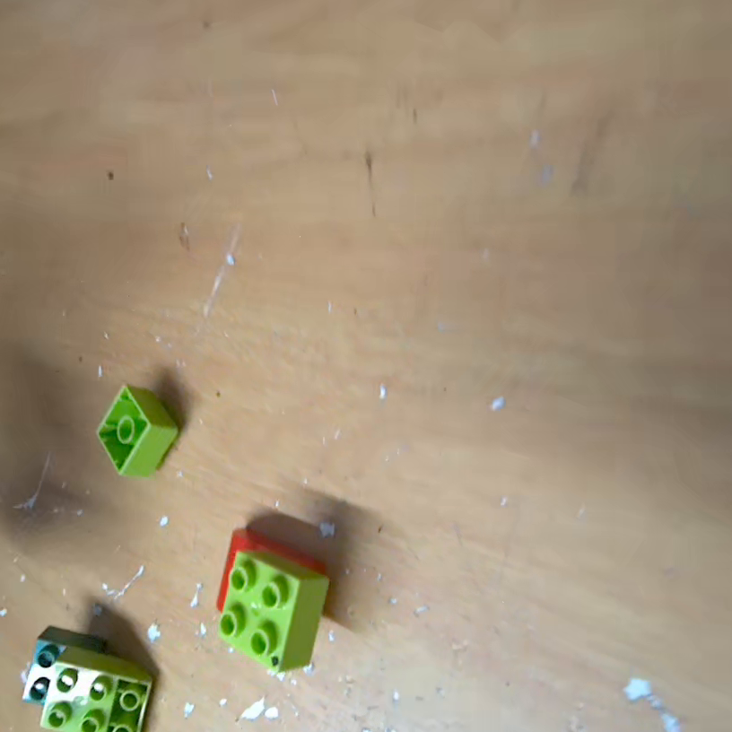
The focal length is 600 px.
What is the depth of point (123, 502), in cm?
33.5
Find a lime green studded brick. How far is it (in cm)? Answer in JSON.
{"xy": [274, 607], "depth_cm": 20.9}
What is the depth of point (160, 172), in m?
0.356
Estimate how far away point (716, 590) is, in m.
0.166
